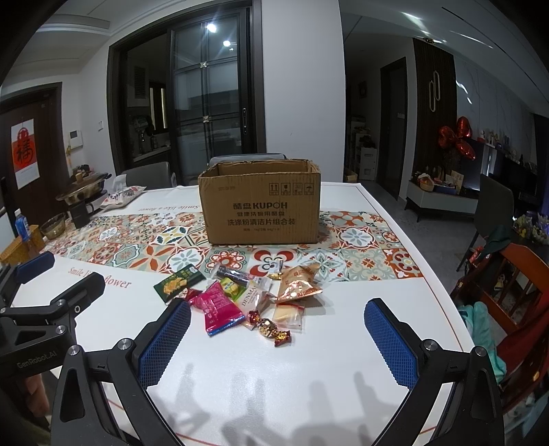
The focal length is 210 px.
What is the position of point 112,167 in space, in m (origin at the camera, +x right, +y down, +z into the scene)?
(-1.687, -0.702, 1.584)

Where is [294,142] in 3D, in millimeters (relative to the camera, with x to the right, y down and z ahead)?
(122, -701, 1464)

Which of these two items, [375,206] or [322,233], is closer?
[322,233]

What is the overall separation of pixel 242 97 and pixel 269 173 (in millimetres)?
1423

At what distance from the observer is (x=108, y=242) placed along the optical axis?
47.8cm

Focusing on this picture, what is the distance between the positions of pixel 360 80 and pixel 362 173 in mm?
1974

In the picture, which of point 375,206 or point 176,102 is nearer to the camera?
point 375,206

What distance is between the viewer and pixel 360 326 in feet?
0.856

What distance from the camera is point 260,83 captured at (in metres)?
1.239

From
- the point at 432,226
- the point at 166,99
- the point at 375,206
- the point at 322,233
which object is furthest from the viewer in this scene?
the point at 432,226

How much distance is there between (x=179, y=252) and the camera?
429 mm

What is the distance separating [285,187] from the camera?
376 mm

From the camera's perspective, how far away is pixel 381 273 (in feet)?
1.144

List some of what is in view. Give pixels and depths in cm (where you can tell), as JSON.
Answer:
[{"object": "open cardboard box", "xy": [260, 206], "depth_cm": 39.7}, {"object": "orange foil bag", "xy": [298, 281], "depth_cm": 29.6}, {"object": "wooden chair", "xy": [515, 285]}, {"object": "dark green cracker packet", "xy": [178, 281], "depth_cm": 33.2}, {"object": "pink packet", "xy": [220, 305], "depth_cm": 27.4}]

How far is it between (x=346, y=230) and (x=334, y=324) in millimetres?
273

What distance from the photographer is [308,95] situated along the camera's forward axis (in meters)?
1.270

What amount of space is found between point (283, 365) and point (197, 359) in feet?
0.358

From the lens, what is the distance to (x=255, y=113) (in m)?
1.372
